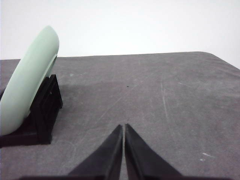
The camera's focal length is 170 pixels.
Estimate the camera's range to point (97, 128). (Unit: inches)
Answer:
12.6 in.
Which one's further back, the green plate at (28, 80) or point (71, 6)?
Answer:
Point (71, 6).
Checking: how far is point (228, 125) from the green plate at (28, 80)? (Unit: inches)
Answer:
13.5 in.
For point (12, 54) and point (193, 141), how much farther from the camera is the first? (Unit: inches)
Answer:
15.4 in.
What distance is point (118, 89) from the camera at? (Unit: inches)
Answer:
17.8 in.
How far is point (118, 89) located from point (97, 128)? (Unit: inches)
Answer:
6.2 in.
